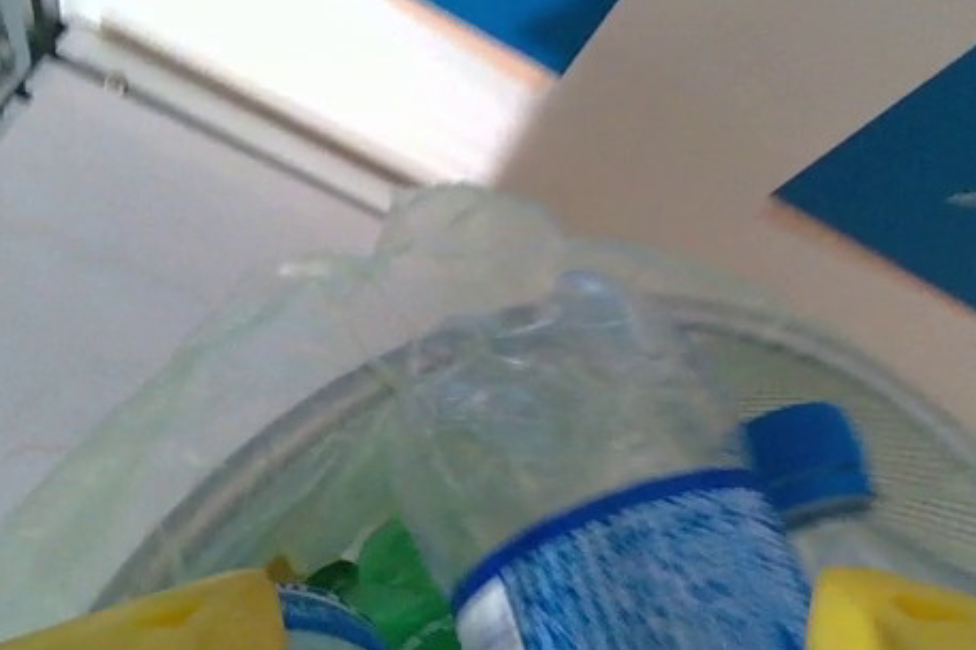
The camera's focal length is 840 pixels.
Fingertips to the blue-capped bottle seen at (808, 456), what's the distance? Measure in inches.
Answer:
~4.1 in
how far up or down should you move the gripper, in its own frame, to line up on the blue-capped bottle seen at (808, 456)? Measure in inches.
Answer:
1.4 in down
